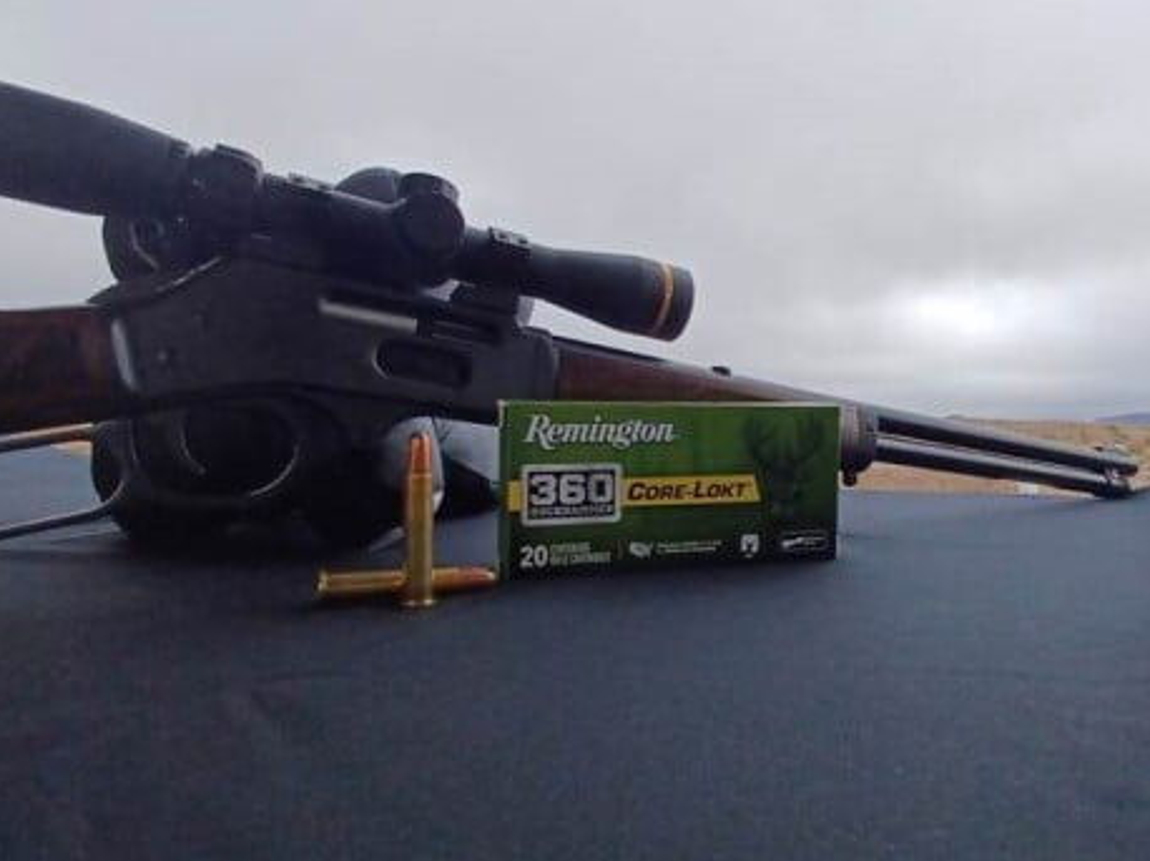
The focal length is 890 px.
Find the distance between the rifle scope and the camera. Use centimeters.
The z-distance from the camera to the rifle scope is 32.2 cm.
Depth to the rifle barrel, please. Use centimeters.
The range from the camera to the rifle barrel is 48.6 cm.
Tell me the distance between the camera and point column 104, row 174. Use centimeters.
Point column 104, row 174 is at a depth of 29.4 cm.
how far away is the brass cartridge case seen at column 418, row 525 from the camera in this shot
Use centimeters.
The z-distance from the camera to the brass cartridge case seen at column 418, row 525 is 32.3 cm.
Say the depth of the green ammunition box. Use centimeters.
The green ammunition box lies at roughly 37.2 cm from the camera.
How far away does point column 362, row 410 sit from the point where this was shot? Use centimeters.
Along the camera's viewing axis, point column 362, row 410 is 34.7 cm out.
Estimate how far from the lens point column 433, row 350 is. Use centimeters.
As far as I can tell, point column 433, row 350 is 36.3 cm from the camera.
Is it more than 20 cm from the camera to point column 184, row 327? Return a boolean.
True
